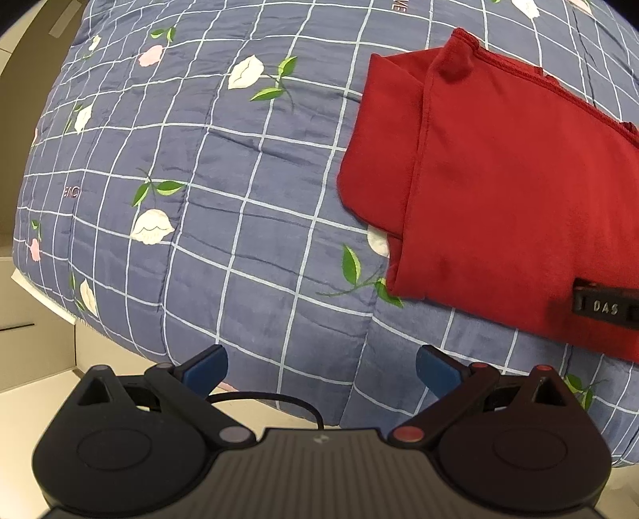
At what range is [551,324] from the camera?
0.668 ft

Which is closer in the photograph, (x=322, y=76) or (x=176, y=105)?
(x=322, y=76)

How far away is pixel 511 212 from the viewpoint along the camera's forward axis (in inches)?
8.43

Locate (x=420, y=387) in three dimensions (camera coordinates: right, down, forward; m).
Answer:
(0.088, 0.099, 0.245)

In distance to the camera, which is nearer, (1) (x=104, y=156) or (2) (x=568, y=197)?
(2) (x=568, y=197)

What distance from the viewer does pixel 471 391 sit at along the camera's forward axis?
76mm

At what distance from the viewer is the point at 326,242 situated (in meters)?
0.26

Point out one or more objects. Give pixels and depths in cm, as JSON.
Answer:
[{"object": "blue checked floral quilt", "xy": [248, 224], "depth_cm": 26.9}]

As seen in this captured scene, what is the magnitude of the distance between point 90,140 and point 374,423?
530 millimetres

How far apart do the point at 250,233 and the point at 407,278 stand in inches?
5.78

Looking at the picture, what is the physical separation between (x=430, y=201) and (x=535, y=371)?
17.1 cm

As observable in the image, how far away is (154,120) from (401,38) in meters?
0.30

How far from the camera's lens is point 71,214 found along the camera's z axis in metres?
0.31

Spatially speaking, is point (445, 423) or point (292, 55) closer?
point (445, 423)

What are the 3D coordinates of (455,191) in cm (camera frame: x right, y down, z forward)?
(11.0, -7.1, 22.1)

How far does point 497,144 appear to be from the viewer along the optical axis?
20.7 centimetres

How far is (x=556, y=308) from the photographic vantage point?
0.20m

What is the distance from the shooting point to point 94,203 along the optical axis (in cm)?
30.1
